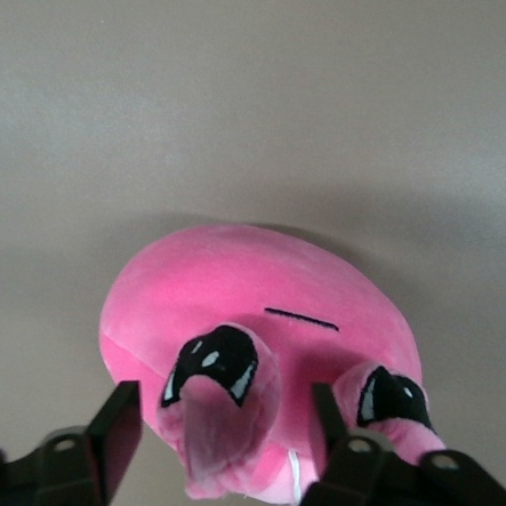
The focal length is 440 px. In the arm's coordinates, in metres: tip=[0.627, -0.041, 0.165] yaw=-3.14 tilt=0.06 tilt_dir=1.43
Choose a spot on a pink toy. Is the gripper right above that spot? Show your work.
Pink toy: at (226, 318)
Where the gripper would land: (223, 419)
Gap right in the picture: about 0.000 m
Gap up in the picture: about 0.029 m
Picture right, in the arm's axes = (cos(yaw), sin(yaw)) = (cos(-3.14), sin(-3.14)) = (-1.000, -0.002)
Picture up, in the arm's axes = (-sin(yaw), cos(yaw)) = (0.002, -1.000)
Move = gap right * picture right + gap up * picture up = 0.000 * (-1.000, -0.002) + 0.029 * (0.002, -1.000) = (0.000, -0.029) m
New position = tip + move = (0.627, -0.041) + (0.000, -0.029) = (0.627, -0.070) m
Distance to move = sqrt(0.000^2 + (-0.029)^2) = 0.029 m
Lined up (within 0.02 m)? 0.029 >= 0.02, so no
